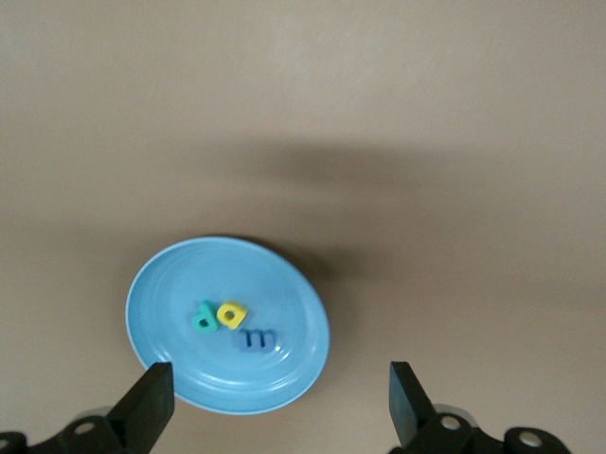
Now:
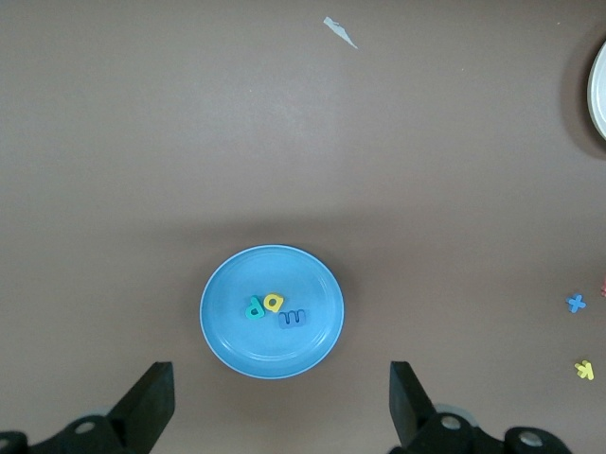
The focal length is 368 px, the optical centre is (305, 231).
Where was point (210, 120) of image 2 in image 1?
[147, 25]
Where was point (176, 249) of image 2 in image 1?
[101, 221]
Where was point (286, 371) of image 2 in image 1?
[241, 406]
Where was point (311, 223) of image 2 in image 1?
[298, 211]
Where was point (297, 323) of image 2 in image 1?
[263, 349]
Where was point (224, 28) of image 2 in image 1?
out of view
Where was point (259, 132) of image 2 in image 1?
[225, 54]
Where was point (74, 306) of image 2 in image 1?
out of view
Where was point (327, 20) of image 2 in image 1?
out of view
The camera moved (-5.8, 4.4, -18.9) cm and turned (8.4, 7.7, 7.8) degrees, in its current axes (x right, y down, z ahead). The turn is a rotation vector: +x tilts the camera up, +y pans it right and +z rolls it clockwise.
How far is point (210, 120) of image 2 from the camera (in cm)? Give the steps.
In image 1: (147, 25)
Lens distortion: small
With the camera's turn undone = (147, 25) rotated by (-8.4, -7.7, -7.8) degrees = (74, 105)
Parallax in x = 74 − 210 = -136 px
Pixels from centre = 74 − 305 = -231 px
Depth = (focal length × move right − pixels from centre × move ahead) / parallax = (368 × (-5.8) − (-231) × (-18.9)) / (-136) = (-2134.4 − 4365.9) / (-136) = -6500.3 / (-136) = 47.8 cm
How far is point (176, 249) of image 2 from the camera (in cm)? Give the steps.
In image 1: (101, 221)
Lens distortion: small
With the camera's turn undone = (101, 221) rotated by (-8.4, -7.7, -7.8) degrees = (32, 311)
Parallax in x = 32 − 176 = -144 px
Pixels from centre = 32 − 305 = -273 px
Depth = (focal length × move right − pixels from centre × move ahead) / parallax = (368 × (-5.8) − (-273) × (-18.9)) / (-144) = (-2134.4 − 5159.7) / (-144) = -7294.1 / (-144) = 50.7 cm
